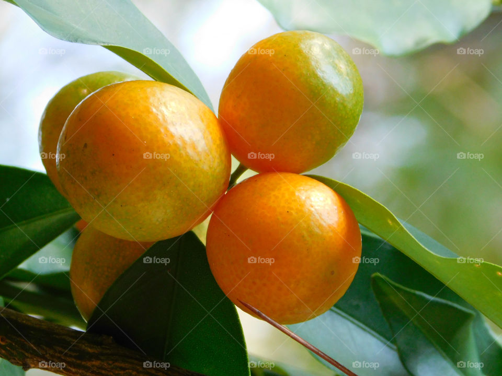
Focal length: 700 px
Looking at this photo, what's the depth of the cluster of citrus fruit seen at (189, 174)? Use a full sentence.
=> In this image, the depth of the cluster of citrus fruit seen at (189, 174) is roughly 12.0 centimetres.
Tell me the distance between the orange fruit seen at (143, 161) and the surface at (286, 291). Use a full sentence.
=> The distance from the orange fruit seen at (143, 161) to the surface at (286, 291) is 3.4 centimetres.
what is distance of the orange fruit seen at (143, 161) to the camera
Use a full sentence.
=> From the look of it, the orange fruit seen at (143, 161) is 11.6 centimetres from the camera.
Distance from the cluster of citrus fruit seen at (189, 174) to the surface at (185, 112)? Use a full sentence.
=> The surface at (185, 112) and the cluster of citrus fruit seen at (189, 174) are 1.1 centimetres apart.
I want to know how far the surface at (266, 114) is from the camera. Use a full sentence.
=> Relative to the camera, the surface at (266, 114) sits at a depth of 13.0 centimetres.
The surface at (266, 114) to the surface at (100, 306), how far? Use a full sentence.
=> From the surface at (266, 114) to the surface at (100, 306) it is 5.0 centimetres.
